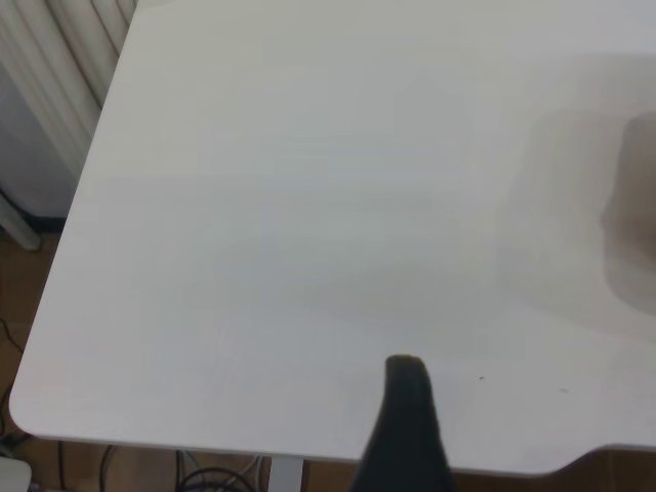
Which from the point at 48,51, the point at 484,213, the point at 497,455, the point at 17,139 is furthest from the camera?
the point at 17,139

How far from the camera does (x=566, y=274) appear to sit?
0.51 metres

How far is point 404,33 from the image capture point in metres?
0.64

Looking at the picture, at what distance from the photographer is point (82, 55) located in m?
0.77

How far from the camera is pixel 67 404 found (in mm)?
479

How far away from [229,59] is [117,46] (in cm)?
21.6

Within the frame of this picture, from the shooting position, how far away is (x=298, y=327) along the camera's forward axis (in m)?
0.50

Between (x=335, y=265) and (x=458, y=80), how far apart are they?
23.0 centimetres

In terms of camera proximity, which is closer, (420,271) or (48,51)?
(420,271)

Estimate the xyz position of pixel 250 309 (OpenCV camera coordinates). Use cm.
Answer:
(-6.8, 4.5, 50.7)

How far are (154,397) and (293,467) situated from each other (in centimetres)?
78.4

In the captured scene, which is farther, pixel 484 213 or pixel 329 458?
pixel 484 213

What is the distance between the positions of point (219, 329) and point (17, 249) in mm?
1243

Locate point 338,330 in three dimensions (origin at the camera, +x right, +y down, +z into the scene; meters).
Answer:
(0.003, 0.061, 0.495)

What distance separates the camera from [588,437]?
1.476ft

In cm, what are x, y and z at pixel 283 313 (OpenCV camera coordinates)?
(-4.2, 4.8, 50.4)

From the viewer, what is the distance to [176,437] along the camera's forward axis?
0.46m

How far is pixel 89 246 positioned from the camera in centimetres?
54.1

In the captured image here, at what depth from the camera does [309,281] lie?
516 mm

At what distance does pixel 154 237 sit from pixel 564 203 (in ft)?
1.16

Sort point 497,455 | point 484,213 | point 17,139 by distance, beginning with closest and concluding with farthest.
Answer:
1. point 497,455
2. point 484,213
3. point 17,139

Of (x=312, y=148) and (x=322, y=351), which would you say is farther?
(x=312, y=148)
